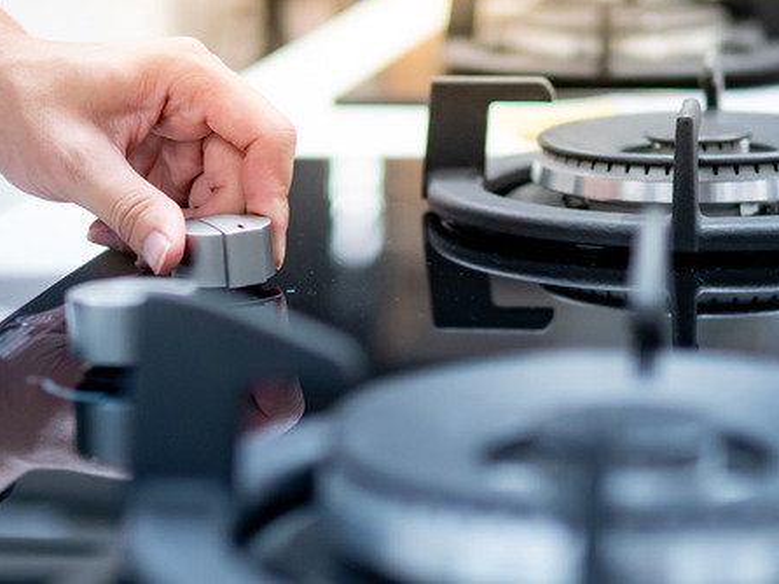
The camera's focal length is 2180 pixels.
### Pixel (217, 411) and the gas burner located at (708, 172): how much farther off is the second one?
Options: 26.8 centimeters | 12.9 centimeters | 55.6 centimeters | 6.2 centimeters
26.8 centimeters

### State how much farther from the camera the burner cap located at (722, 159) is than pixel (696, 464).
Options: 17.5 centimeters | 29.2 centimeters | 48.7 centimeters
29.2 centimeters

### Which is farther away in this picture, the stove knob located at (112, 317) or pixel (718, 245)?
Options: pixel (718, 245) | the stove knob located at (112, 317)
pixel (718, 245)

### What's the 3D distance the stove knob located at (112, 317) to the burner cap located at (722, 159)?
Options: 83.6 centimeters | 15.3 centimeters | 26.9 centimeters | 47.5 centimeters
26.9 centimeters

### Any idea how far pixel (723, 233) is from the gas burner located at (708, 172)?
Options: 5.1 centimeters | 22.0 centimeters | 8.3 centimeters | 13.5 centimeters
5.1 centimeters

### Given 40 centimeters, is pixel (723, 233) nearer the camera than that?
Options: No | Yes
No

### Pixel (718, 245) is how far from pixel (217, 411)?
Options: 51.7 centimeters | 7.7 centimeters | 27.4 centimeters | 14.5 centimeters
27.4 centimeters

